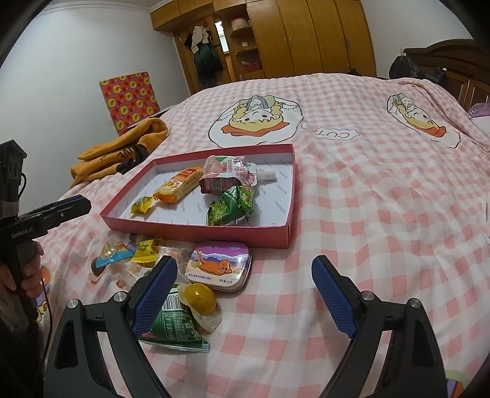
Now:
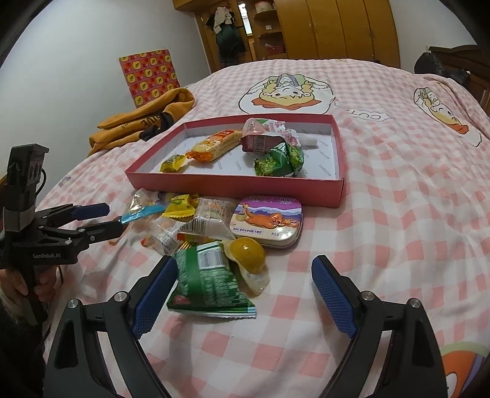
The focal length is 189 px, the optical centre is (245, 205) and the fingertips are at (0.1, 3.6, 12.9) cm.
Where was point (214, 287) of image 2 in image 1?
[173, 326]
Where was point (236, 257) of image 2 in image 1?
[189, 302]
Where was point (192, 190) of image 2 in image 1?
[157, 234]
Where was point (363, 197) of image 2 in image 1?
[314, 236]
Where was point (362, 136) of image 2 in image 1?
[325, 161]
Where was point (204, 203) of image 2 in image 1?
[163, 251]
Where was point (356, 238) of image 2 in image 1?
[300, 282]
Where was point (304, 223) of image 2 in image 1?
[253, 267]
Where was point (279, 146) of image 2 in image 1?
[230, 190]
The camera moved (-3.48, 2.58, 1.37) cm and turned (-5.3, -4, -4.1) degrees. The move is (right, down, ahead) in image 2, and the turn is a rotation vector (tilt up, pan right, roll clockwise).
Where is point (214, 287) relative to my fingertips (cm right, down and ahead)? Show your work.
Match in image 1: (173, 326)
Lens distortion: too large to triangulate
Depth by eye ≈ 10.7 cm
Right of the camera ≈ -1.9 cm
Down from the camera ≈ 5.0 cm
From the fingertips = (right, down, depth) − fingertips = (-1.9, 5.0, 10.7) − (0.1, 3.6, 12.9) = (-2.0, 1.4, -2.2) cm
Is that point where the fingertips would close? maybe
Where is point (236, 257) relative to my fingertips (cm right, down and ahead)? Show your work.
Match in image 1: (189, 302)
Lens distortion: too large to triangulate
Depth by eye ≈ 12.3 cm
Right of the camera = (x − centre x) × depth / focal length = (236 − 245) × 12.3 / 189 = -0.6 cm
Down from the camera = (y − centre y) × depth / focal length = (257 − 205) × 12.3 / 189 = 3.4 cm
From the fingertips = (right, down, depth) − fingertips = (-0.6, 3.4, 12.3) − (0.1, 3.6, 12.9) = (-0.7, -0.2, -0.6) cm
Is that point where the fingertips would close? yes
